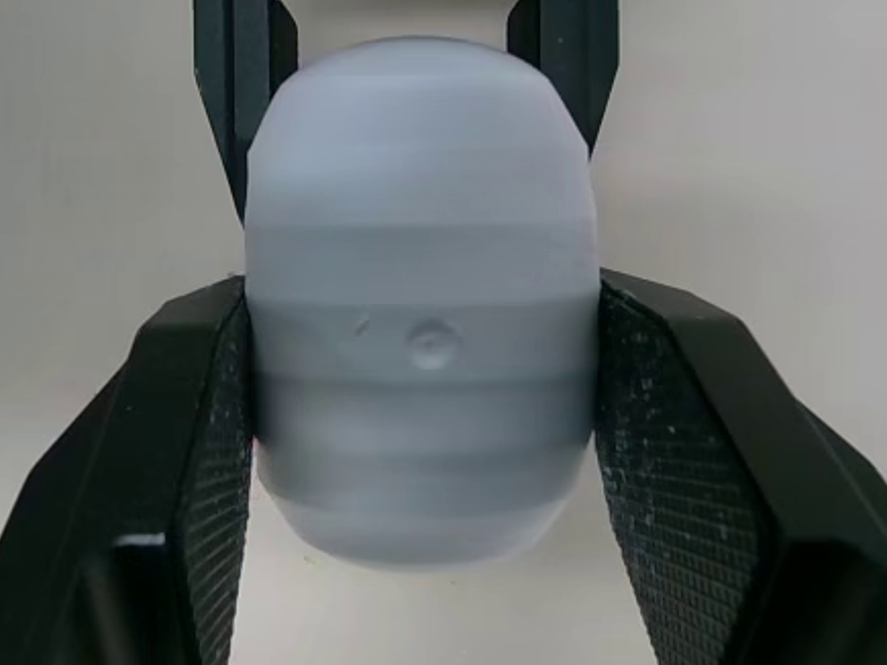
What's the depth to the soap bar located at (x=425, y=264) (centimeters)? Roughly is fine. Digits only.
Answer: 8
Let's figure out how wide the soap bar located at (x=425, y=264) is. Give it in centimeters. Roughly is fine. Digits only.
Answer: 4
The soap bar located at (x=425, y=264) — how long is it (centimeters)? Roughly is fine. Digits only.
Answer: 6
